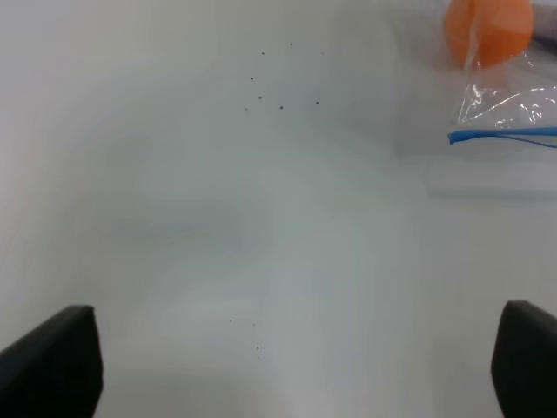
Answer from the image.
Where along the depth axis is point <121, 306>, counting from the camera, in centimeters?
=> 36.7 centimeters
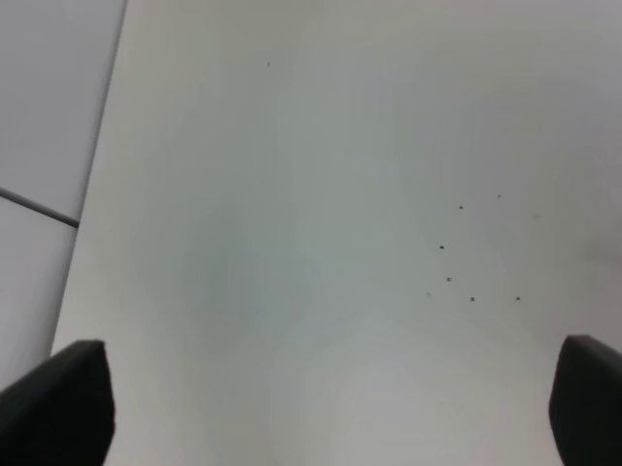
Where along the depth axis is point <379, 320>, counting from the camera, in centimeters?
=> 43.2 centimeters
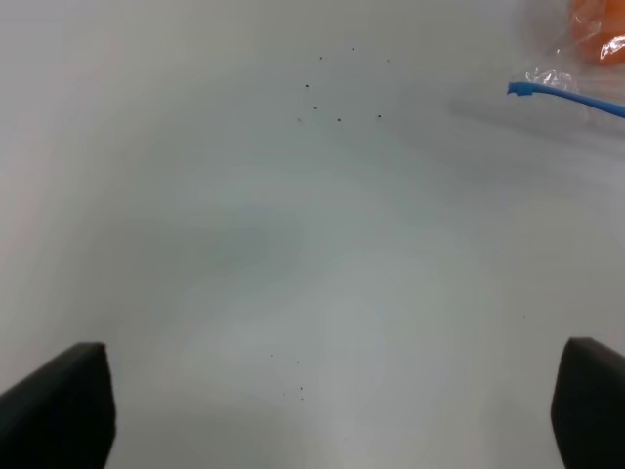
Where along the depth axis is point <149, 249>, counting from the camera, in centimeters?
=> 41.1 centimeters
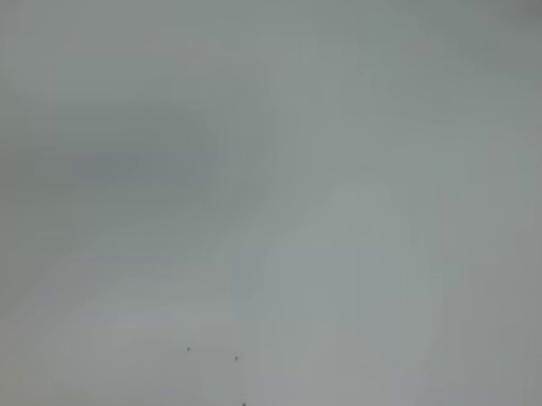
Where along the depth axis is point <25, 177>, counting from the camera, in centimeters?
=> 40.5 centimeters
